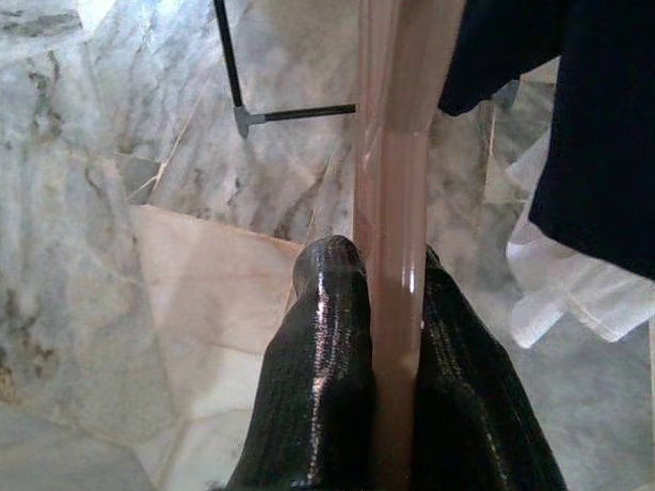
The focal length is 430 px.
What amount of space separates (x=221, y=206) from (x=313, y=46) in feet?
1.42

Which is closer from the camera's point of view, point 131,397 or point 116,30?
point 131,397

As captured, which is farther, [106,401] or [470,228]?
[470,228]

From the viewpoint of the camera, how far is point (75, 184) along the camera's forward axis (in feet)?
2.65

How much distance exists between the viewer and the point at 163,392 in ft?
2.24

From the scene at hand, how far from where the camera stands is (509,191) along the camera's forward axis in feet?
2.73

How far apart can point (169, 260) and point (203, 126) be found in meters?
0.29

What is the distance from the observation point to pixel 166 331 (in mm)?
716

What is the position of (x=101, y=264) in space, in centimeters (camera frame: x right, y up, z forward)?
(-39.3, -3.3, 75.4)

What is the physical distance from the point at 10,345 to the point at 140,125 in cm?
45.3

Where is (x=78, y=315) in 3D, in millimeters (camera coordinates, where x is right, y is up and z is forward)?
(-414, -116, 720)

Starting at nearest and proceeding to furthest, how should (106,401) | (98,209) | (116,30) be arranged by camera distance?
(106,401) < (98,209) < (116,30)

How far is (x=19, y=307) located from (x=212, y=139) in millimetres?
444

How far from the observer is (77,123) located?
85.8 centimetres

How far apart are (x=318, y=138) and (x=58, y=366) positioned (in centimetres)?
60.1

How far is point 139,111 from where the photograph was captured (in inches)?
34.39

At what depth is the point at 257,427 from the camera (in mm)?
54

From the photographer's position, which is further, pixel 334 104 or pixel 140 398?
pixel 334 104

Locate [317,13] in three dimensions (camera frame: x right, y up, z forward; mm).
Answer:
(-24, 538, 998)

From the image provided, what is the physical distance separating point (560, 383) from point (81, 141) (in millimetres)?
971

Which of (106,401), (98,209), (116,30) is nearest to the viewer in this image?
(106,401)

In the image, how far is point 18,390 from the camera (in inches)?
26.58

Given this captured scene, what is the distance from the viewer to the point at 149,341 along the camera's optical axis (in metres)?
0.71
